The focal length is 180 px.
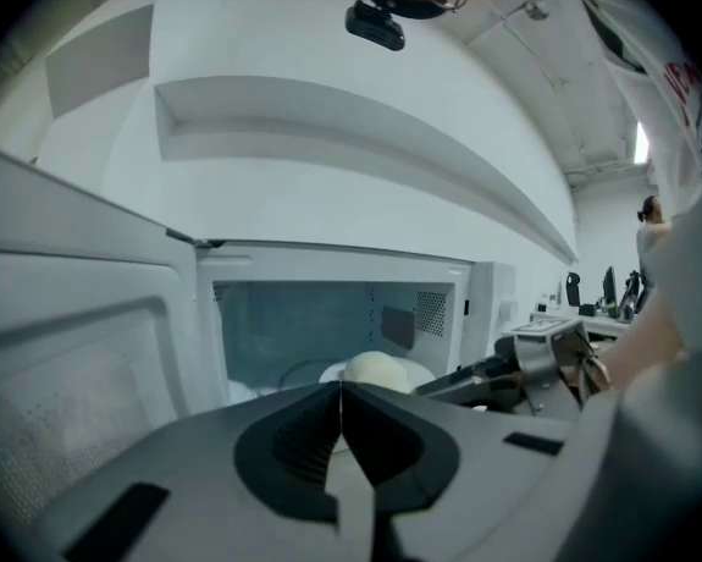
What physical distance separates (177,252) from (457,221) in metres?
0.856

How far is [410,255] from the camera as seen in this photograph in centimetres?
19.6

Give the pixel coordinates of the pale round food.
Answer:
(376, 372)

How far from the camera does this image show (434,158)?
627 mm

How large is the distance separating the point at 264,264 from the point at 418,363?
26.9 cm

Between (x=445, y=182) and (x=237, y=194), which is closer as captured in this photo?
(x=237, y=194)

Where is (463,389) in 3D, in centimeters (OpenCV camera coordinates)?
(9.8, 9.2, 13.0)

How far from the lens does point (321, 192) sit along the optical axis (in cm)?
49.2

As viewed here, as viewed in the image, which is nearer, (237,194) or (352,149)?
(237,194)

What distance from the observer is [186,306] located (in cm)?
9.7

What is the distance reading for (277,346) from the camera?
1.221 ft

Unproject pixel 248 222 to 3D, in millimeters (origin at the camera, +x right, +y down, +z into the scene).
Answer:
(-258, -151, 422)

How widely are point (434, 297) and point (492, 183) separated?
888 millimetres

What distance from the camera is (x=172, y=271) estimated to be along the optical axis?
0.082m

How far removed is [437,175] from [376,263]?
71.7 cm

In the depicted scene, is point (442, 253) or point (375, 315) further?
point (442, 253)

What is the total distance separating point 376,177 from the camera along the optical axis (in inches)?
21.94

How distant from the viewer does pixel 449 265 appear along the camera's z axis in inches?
8.78
